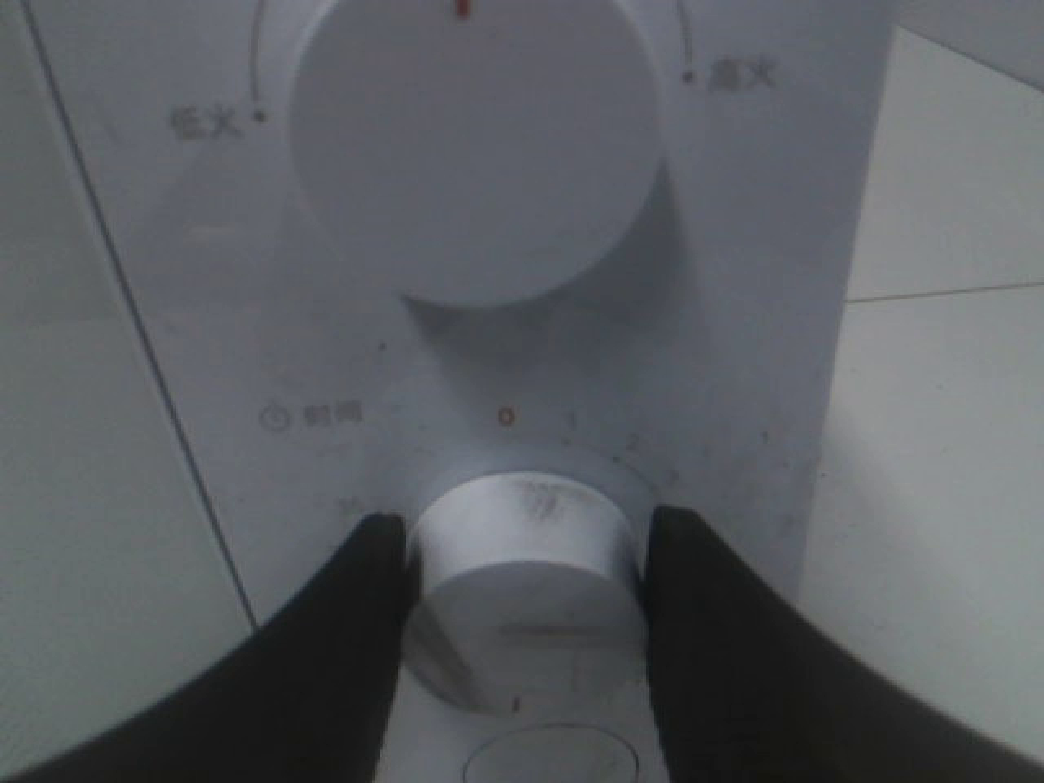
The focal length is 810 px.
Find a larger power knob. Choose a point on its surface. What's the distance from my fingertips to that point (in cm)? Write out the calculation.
Where the fingertips would meet: at (523, 571), depth ≈ 12.0 cm
Larger power knob: at (473, 141), depth ≈ 7.8 cm
Forward = object depth − fingertip depth = 7.8 − 12.0 = -4.2 cm
Right of the fingertips ≈ -0.5 cm
Down from the fingertips ≈ -5.2 cm
Straight-line distance = √(forward² + right² + down²) = √((-4.2)² + (-0.5)² + (-5.2)²) = 6.7 cm
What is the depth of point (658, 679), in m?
0.111
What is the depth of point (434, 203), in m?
0.082
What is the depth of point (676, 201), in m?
0.100
